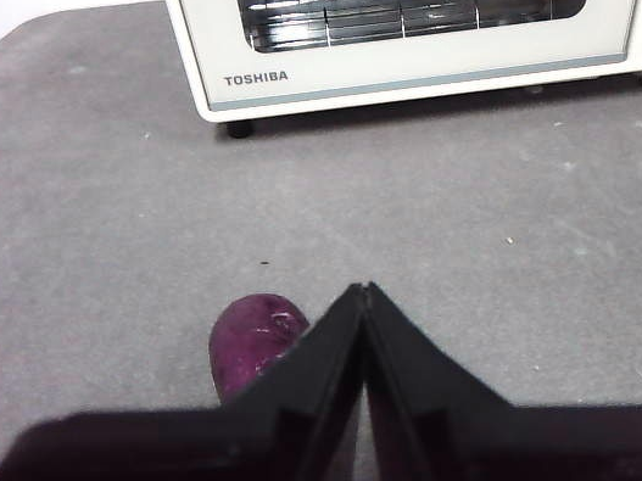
Expressed in the hand's own frame, the displacement to the purple vegetable at [253, 339] is 4.2 centimetres to the left, 5.6 centimetres down and 7.2 centimetres forward.
